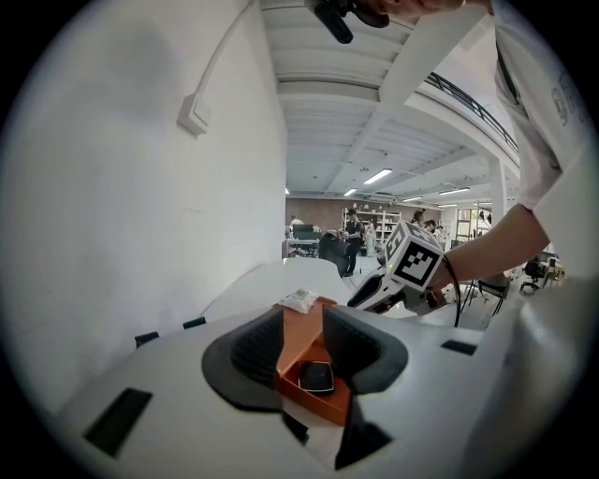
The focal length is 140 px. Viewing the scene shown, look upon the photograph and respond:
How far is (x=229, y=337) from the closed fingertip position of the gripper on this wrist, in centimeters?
6.6

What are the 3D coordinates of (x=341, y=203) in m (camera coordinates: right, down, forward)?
(1.231, -1.082, 4.171)

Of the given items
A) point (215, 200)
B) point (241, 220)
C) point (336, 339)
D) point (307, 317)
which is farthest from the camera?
point (241, 220)

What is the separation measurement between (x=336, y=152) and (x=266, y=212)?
2.410 meters

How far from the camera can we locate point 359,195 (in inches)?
161.36

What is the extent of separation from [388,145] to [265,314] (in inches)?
124.07

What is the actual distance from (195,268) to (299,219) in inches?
159.08

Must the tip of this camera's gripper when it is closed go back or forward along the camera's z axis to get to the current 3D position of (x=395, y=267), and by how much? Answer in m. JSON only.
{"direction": "forward", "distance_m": 0.063}

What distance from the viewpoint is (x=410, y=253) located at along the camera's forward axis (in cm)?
16.3

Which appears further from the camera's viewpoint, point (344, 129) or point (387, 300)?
point (344, 129)

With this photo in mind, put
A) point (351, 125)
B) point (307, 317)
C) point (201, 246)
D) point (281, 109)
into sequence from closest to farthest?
point (307, 317) < point (201, 246) < point (281, 109) < point (351, 125)

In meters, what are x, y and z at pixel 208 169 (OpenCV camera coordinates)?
(-0.302, -0.226, 0.388)

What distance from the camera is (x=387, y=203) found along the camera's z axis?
3977 mm

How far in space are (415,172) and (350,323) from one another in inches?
165.38

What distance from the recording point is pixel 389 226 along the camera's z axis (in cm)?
388.4

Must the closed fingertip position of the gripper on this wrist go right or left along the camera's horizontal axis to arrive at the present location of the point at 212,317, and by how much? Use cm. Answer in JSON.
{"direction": "left", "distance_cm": 27.2}

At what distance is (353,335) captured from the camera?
75 millimetres

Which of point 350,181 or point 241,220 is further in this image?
point 350,181

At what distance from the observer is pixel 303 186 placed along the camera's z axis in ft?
14.855

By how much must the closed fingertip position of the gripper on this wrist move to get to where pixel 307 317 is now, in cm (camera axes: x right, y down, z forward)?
(0.8, 13.2, 19.8)

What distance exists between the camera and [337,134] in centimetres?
203.2

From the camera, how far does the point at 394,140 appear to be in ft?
6.313

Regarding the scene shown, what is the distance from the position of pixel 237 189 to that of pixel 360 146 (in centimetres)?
238.7

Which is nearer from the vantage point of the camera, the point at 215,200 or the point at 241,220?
the point at 215,200

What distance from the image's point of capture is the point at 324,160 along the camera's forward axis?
298.7cm

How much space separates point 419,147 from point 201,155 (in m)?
3.293

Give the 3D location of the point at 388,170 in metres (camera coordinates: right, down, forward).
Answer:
(1.769, -1.373, 2.426)
